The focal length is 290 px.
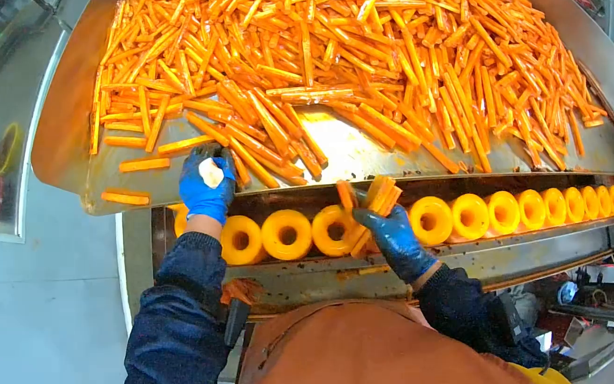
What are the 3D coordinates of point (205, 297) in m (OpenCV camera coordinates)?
(-0.118, 0.121, 0.306)

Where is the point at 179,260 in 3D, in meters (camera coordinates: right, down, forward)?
(-0.159, 0.082, 0.328)

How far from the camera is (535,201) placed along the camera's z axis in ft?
1.58

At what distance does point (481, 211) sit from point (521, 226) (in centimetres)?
12.6

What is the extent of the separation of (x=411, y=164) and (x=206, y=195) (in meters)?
0.34

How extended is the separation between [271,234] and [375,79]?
33.7cm

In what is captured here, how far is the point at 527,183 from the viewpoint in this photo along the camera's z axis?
2.366ft

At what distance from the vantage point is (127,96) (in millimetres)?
540

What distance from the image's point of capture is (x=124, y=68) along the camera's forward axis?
1.787 feet

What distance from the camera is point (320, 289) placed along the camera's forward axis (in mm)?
652

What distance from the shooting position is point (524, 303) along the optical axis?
3.645 ft

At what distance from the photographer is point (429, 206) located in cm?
49.2

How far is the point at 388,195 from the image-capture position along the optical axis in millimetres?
402

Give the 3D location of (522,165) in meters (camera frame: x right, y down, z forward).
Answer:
(0.435, -0.067, 0.467)

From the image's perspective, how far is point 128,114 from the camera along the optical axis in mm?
535

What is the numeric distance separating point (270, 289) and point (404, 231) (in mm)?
381
